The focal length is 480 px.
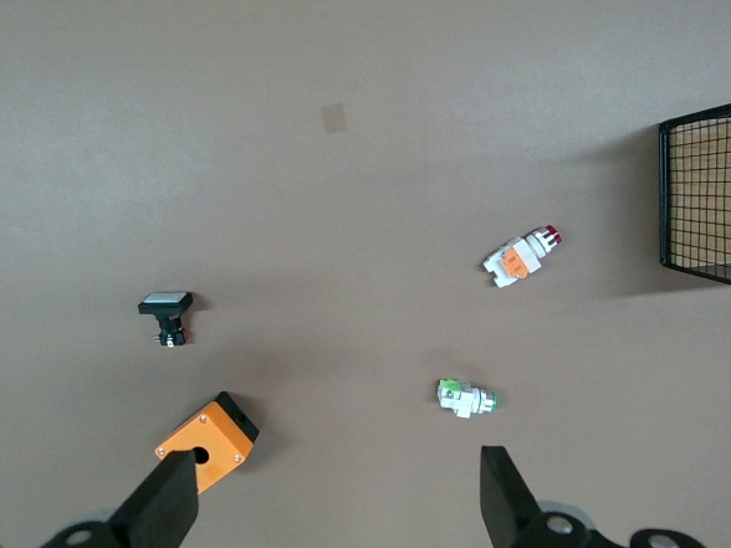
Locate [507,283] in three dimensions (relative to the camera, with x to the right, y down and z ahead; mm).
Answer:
(156, 11, 524)

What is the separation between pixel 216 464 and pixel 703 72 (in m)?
0.66

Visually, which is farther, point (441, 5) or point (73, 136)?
point (73, 136)

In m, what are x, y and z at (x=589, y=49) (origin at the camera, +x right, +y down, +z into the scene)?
(0.234, -0.235, 0.497)

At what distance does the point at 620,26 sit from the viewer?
0.49 meters

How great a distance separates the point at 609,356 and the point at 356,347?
0.29 meters

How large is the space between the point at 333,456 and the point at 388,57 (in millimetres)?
466

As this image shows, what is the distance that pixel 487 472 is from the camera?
138mm

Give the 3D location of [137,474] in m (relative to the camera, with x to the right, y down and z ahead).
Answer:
(-0.290, 0.254, 0.610)

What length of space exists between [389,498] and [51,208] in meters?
0.53

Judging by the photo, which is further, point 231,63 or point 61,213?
point 61,213

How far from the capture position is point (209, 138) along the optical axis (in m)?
0.53

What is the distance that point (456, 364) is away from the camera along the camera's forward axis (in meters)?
0.56

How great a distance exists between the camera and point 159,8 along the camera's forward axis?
510 millimetres

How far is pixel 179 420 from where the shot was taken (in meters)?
0.59

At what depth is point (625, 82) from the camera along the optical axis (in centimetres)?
50.1

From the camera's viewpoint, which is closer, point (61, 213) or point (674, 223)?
point (674, 223)

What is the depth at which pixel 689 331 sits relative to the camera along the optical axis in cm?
54.3

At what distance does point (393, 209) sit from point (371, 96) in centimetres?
12.3

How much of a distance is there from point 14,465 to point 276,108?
22.02 inches

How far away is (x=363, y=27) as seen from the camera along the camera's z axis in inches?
19.84
